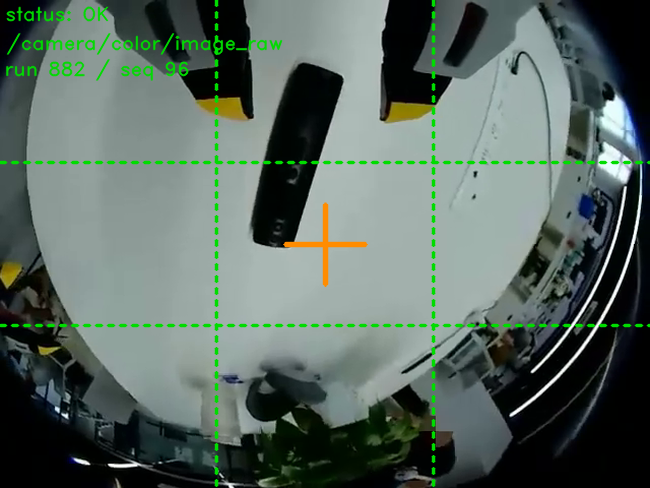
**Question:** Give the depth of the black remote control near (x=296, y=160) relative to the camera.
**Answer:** Somewhere near 15.8 cm.

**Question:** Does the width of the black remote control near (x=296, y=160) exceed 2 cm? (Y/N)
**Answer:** Y.

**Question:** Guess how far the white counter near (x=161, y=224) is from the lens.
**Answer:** About 16.5 cm from the camera.

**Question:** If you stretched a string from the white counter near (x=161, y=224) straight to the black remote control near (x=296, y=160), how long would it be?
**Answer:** Around 13.8 cm, point to point.

